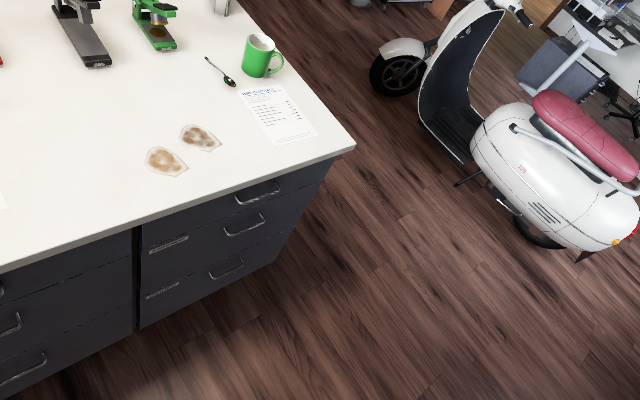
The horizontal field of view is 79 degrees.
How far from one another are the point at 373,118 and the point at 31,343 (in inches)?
90.20

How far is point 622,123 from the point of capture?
14.621ft

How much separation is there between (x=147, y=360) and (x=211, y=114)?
3.138 feet

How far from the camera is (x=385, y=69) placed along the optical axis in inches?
107.66

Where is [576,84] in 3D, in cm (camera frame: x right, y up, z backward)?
(245.2, 110.4, -369.7)

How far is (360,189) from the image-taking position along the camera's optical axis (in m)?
2.277

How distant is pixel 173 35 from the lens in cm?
108.8

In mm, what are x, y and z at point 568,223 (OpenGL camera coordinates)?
(1347, -127, -2097)

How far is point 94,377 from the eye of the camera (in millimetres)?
1299

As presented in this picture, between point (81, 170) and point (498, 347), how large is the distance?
2.016 m

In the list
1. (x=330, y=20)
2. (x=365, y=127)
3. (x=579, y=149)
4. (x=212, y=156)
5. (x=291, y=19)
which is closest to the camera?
(x=212, y=156)

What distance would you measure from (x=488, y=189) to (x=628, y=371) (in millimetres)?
1282

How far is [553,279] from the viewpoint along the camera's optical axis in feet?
8.007

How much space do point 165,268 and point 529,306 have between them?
205.0 centimetres

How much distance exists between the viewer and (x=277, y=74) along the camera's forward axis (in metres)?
1.158

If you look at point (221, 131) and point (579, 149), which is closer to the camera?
point (221, 131)

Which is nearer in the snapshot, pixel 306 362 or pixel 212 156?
pixel 212 156

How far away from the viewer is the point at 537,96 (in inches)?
84.18

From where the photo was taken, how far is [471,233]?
241.0 cm

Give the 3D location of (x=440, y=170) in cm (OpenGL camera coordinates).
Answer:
(83.2, 20.4, -266.9)

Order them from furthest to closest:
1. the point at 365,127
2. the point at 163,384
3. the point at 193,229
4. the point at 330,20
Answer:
the point at 330,20, the point at 365,127, the point at 163,384, the point at 193,229

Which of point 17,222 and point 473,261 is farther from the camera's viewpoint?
point 473,261

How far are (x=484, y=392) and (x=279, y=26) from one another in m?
2.749
